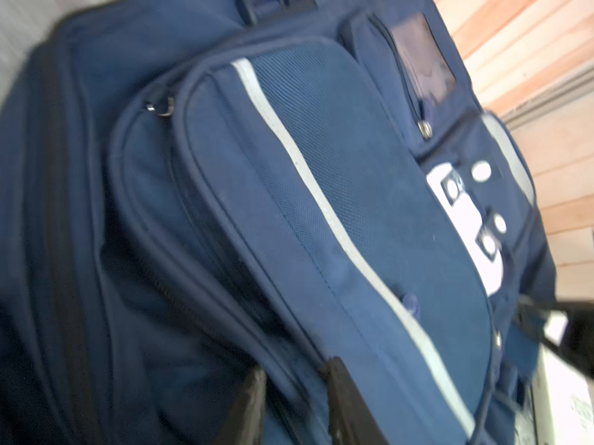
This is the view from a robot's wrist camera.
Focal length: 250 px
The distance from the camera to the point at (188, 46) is 11 cm.
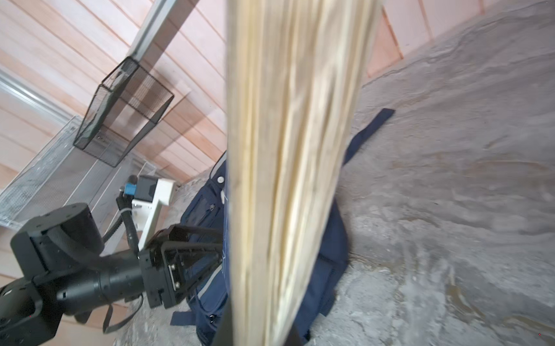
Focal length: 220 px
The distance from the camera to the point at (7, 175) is 54 cm.
